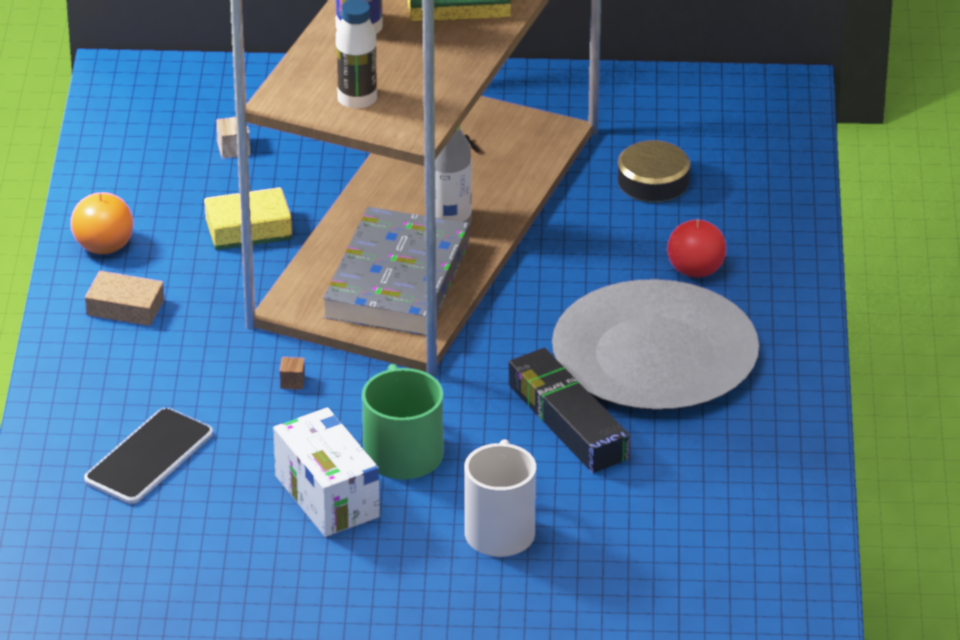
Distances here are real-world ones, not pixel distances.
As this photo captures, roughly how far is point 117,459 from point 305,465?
232 millimetres

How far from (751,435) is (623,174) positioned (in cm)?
46.3

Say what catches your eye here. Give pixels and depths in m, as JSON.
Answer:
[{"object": "mug", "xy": [500, 499], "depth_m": 4.251}]

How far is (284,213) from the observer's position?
471.6 centimetres

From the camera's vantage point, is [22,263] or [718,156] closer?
[718,156]

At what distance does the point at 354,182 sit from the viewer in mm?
4799

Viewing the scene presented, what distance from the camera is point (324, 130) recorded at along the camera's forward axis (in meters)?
4.393

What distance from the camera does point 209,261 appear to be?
4701 mm

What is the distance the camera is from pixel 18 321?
590.7 centimetres

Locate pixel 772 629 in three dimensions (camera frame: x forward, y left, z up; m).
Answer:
(4.211, -0.303, -0.320)

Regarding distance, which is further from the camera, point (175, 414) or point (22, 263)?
point (22, 263)

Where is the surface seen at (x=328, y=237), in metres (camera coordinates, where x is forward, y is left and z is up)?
(4.714, 0.176, 0.096)

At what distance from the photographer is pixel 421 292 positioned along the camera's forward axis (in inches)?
180.54

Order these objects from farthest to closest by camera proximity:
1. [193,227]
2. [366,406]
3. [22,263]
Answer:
[22,263]
[193,227]
[366,406]

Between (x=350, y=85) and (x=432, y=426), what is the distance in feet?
1.250

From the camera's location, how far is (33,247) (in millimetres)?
6046

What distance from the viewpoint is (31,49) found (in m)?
6.453

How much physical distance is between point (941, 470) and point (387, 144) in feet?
5.007
